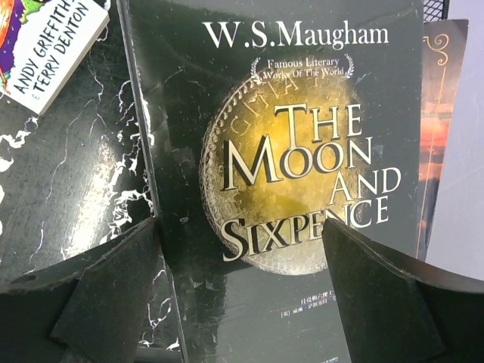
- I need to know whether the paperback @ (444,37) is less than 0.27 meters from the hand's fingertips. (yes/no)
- Yes.
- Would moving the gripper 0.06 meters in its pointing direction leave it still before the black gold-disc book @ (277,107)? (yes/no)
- No.
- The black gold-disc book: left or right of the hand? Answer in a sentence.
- Relative to the gripper, the black gold-disc book is on the right.
